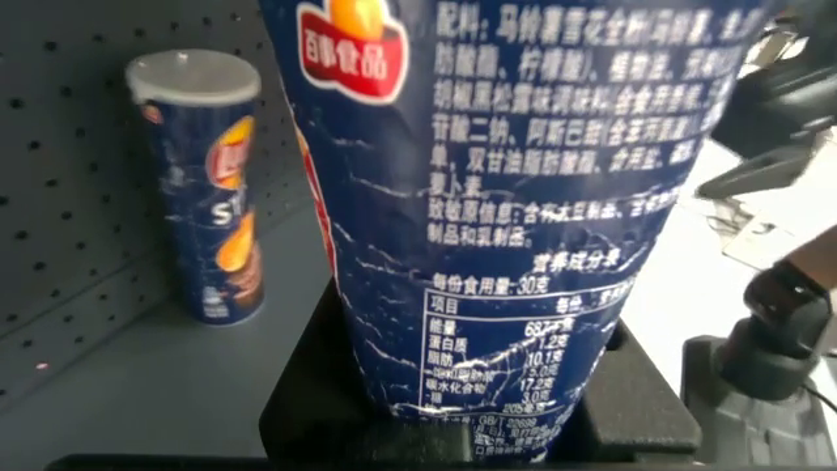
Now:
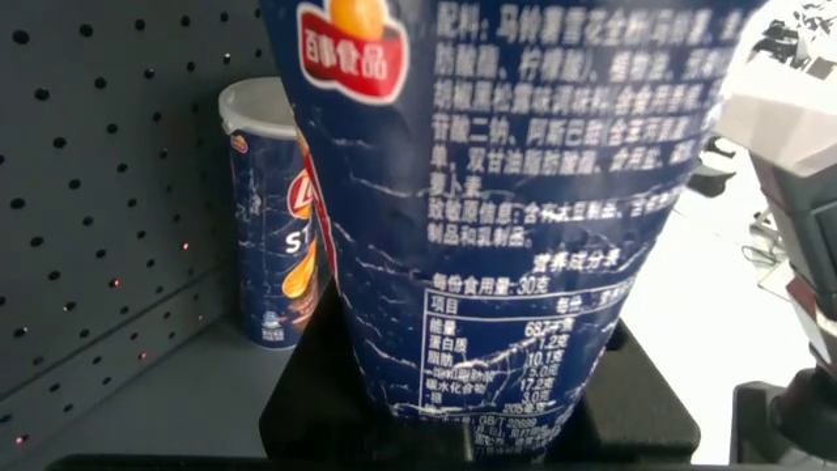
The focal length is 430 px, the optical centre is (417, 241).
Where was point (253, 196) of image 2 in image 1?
[172, 168]
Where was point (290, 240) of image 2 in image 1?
[218, 211]
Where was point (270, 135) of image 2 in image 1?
[184, 103]
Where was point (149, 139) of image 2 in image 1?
[61, 114]
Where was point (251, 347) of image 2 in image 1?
[196, 326]
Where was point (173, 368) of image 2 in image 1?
[115, 351]
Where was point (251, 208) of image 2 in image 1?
[172, 180]
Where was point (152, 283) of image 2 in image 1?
[84, 265]
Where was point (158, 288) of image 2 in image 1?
[92, 271]
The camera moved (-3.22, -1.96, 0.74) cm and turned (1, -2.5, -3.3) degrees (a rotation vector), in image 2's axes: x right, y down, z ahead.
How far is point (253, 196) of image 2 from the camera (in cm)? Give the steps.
Match in image 1: (172, 168)
Lens distortion: small
Corrected for the turn = (172, 168) rotated by (-1, 2.5, 3.3) degrees = (201, 164)
Disparity in x = 201 - 253 = -52 px
Pixels from centre = 201 - 417 = -216 px
Depth = (focal length · move right - pixels from centre · move ahead) / disparity = (430 · (-3.22) - (-216) · 0.74) / (-52) = (-1384.6 - (-159.84)) / (-52) = -1224.76 / (-52) = 23.6 cm
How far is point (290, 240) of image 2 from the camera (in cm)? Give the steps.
Match in image 1: (218, 211)
Lens distortion: small
Corrected for the turn = (218, 211) rotated by (-1, 2.5, 3.3) degrees = (242, 208)
Disparity in x = 242 - 290 = -48 px
Pixels from centre = 242 - 417 = -175 px
Depth = (focal length · move right - pixels from centre · move ahead) / disparity = (430 · (-3.22) - (-175) · 0.74) / (-48) = (-1384.6 - (-129.5)) / (-48) = -1255.1 / (-48) = 26.1 cm
